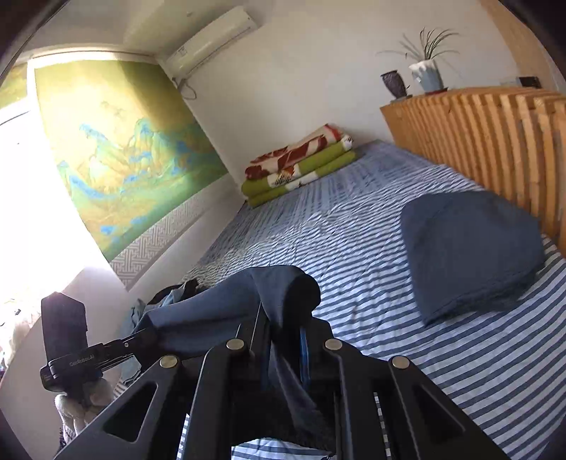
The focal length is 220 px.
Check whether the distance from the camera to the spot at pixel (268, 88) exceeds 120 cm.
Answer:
yep
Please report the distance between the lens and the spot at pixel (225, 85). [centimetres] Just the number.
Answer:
150.0
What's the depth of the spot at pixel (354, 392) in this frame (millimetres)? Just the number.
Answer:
51
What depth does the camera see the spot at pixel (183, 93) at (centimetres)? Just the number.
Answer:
156.4
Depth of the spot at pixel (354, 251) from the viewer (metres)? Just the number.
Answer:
0.535
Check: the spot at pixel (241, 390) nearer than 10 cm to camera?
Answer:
yep
